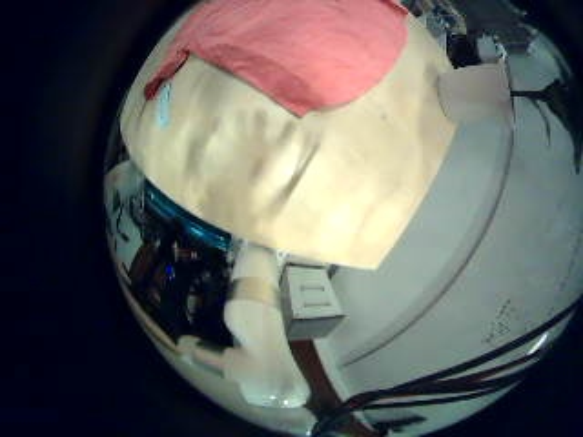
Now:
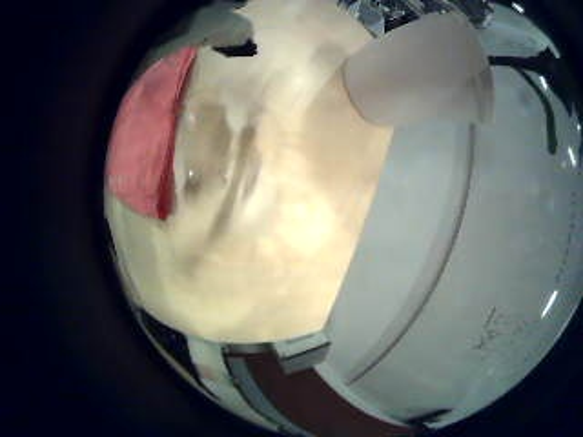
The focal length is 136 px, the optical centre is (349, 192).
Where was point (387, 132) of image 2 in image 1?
[453, 126]
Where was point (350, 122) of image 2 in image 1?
[437, 114]
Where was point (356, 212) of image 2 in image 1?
[430, 170]
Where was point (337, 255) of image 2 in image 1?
[413, 196]
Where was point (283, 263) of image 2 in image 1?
[388, 181]
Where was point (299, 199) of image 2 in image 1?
[409, 144]
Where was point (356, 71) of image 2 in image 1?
[446, 86]
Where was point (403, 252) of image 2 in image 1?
[438, 237]
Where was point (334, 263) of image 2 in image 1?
[409, 201]
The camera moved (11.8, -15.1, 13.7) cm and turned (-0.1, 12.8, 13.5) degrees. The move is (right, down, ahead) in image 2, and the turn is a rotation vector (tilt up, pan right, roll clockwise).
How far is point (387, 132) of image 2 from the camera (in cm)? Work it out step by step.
Match in image 1: (453, 126)
Lens distortion: too large to triangulate
Estimated depth ≈ 29.1 cm
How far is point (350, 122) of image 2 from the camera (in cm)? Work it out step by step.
Match in image 1: (437, 114)
Lens distortion: too large to triangulate
Estimated depth ≈ 22.3 cm
